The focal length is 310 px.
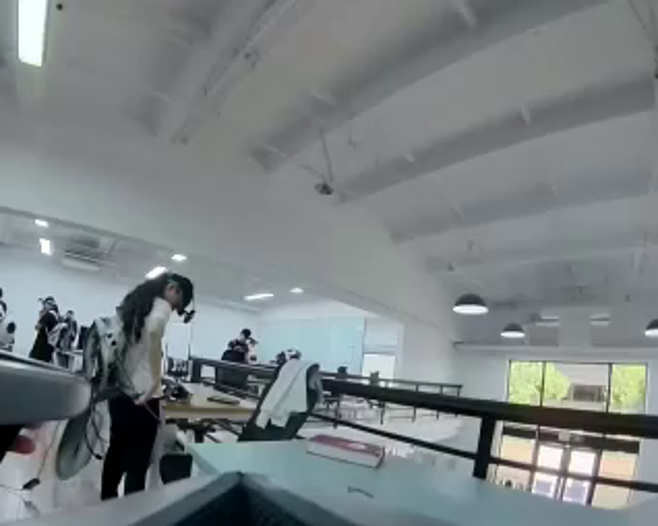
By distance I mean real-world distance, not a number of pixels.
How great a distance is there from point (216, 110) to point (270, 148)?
3.039ft

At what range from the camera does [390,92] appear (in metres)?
3.090

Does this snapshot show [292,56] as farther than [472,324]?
No

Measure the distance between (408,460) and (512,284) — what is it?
6.834 metres

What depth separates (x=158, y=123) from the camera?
10.789 feet

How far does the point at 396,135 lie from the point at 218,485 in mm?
4421

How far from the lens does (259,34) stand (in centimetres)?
226.9

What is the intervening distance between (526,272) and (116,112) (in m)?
7.632

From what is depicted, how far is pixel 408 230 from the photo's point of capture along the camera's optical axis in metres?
6.011

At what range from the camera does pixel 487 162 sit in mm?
4322

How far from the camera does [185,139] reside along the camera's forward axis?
346.6 cm

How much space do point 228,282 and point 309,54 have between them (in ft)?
12.622

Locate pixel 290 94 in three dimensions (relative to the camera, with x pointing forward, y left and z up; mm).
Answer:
(3307, 348, 1845)

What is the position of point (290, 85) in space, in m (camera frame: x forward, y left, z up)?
(3.209, 0.334, 1.888)

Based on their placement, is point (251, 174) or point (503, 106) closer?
point (503, 106)

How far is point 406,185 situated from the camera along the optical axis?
4.986 metres

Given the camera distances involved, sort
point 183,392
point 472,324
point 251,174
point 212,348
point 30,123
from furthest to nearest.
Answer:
1. point 472,324
2. point 212,348
3. point 251,174
4. point 30,123
5. point 183,392

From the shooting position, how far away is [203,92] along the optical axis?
112.85 inches

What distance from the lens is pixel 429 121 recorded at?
3.826 metres

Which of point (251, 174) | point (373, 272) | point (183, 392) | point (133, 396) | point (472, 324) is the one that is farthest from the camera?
point (472, 324)

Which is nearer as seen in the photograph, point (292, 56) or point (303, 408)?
point (303, 408)

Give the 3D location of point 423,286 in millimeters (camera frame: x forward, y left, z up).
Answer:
(6764, -2007, -469)

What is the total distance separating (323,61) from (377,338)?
531.4 centimetres
